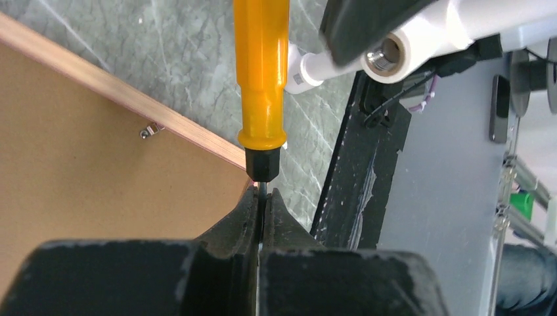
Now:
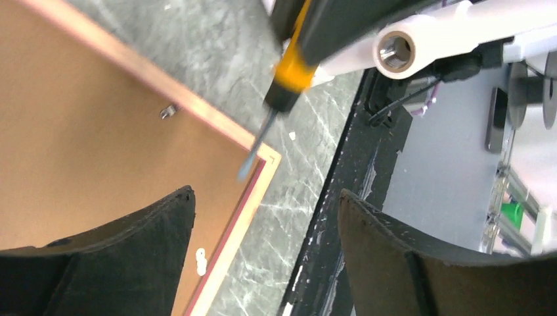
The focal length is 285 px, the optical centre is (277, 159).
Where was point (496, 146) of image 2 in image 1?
[501, 135]
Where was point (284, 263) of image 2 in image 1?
hidden
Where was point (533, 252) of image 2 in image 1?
[545, 241]
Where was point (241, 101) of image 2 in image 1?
[227, 113]
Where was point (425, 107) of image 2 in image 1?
[424, 103]
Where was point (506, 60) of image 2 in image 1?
[505, 50]
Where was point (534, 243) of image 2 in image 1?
[547, 232]
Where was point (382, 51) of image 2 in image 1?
[370, 54]
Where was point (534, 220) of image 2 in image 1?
[546, 208]
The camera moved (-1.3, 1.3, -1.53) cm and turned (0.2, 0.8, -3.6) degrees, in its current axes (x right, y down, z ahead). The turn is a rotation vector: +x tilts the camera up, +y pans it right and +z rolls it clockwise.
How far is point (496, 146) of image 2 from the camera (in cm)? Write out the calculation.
In image 1: (501, 135)
Lens distortion: small
With the camera's turn undone = (501, 135) rotated by (-0.2, -0.8, 3.6) degrees = (496, 150)
Disparity in y = 150 - 146 = 4 px, too small to triangulate
Depth ≈ 66.3 cm
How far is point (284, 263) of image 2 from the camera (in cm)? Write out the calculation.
In image 1: hidden, so can't triangulate
Depth ≈ 33.8 cm
